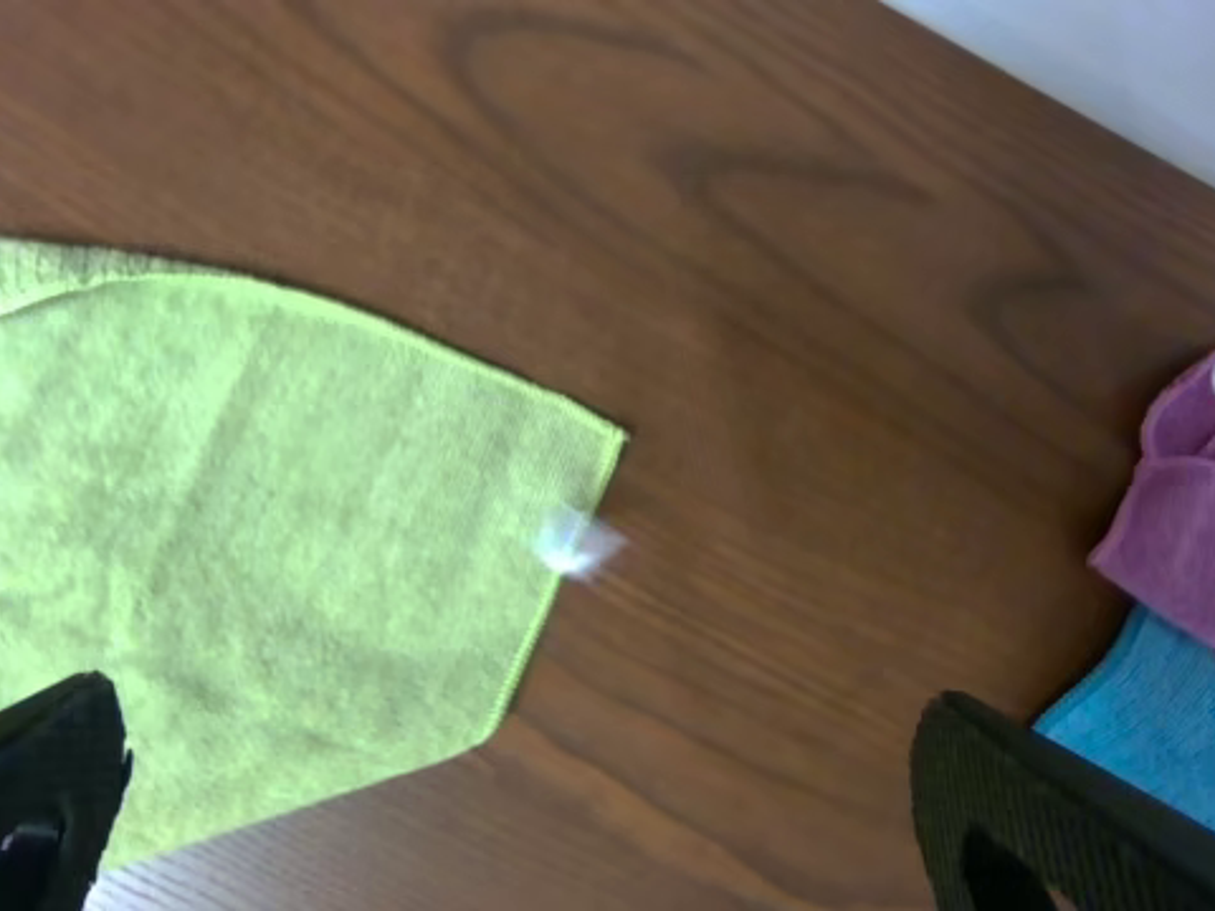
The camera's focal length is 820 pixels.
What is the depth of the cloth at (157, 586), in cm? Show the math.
Actual size ≈ 22.0 cm
Opposite edges: (143, 853), (176, 264)
Apparent size = √((176 − 143)² + (853 − 264)²) = 590 px
Depth = focal length × actual size ÷ apparent size = 820 × 22.0 ÷ 590 = 30.6 cm
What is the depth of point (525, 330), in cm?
32.3
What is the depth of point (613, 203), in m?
0.329
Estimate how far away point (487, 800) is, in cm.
30.6
